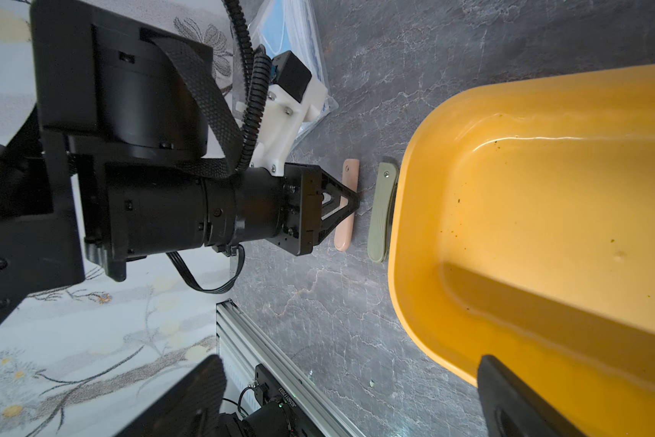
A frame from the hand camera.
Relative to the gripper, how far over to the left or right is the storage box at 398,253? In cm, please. 3.6 centimetres right
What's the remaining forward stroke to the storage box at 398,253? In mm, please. 100 millimetres
